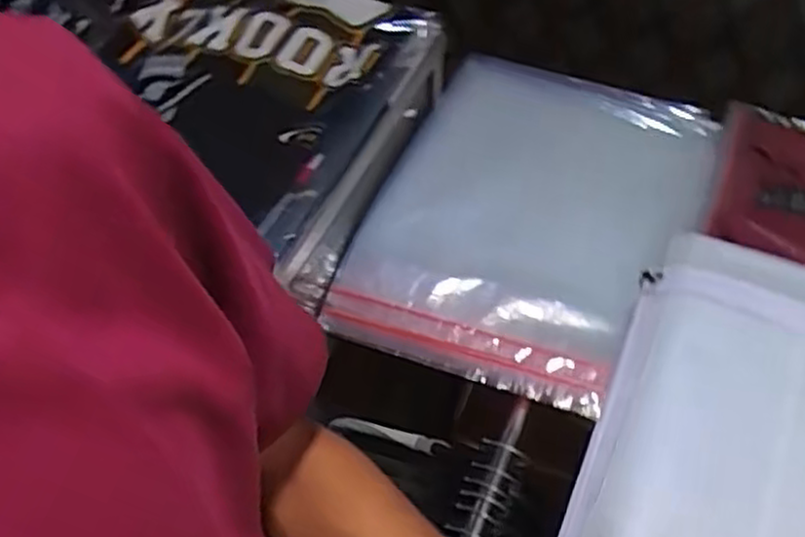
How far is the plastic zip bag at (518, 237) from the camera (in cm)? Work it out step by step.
Edge pixels: (571, 77), (469, 380)
Actual size ≈ 33.0 cm
Size in the image = √((571 - 469)² + (380 - 77)²) = 320 px
Focal length ≈ 750 px
Depth = focal length · actual size / size in the image = 750 · 33.0 / 320 = 77.3 cm
